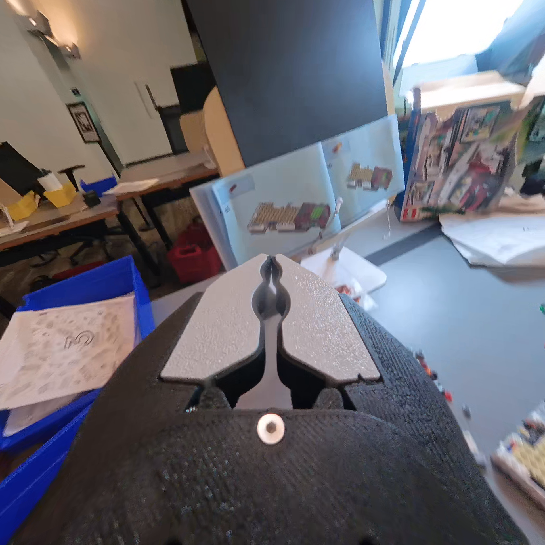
- quick q: the surface at 511,449 under 10 cm from the cam?
- no
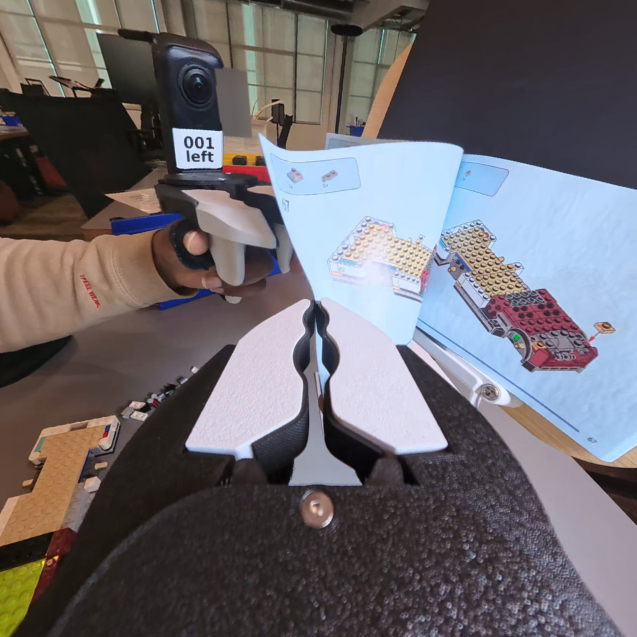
- quick q: the surface at 64,107 under 200 cm from the cam?
- yes
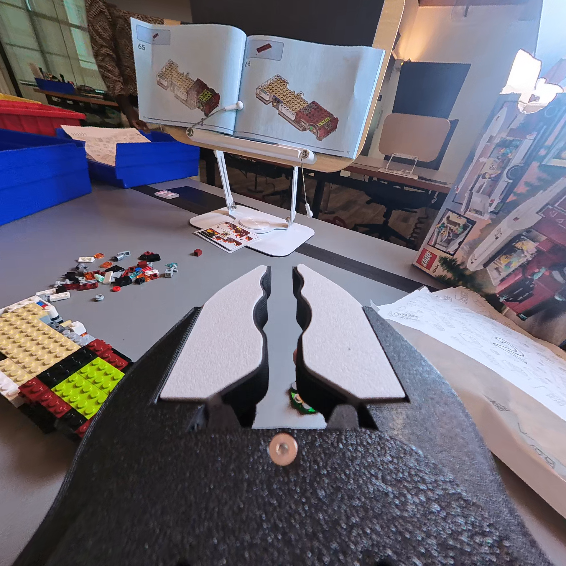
- quick q: the surface at 47,370 under 30 cm from the cam?
- yes
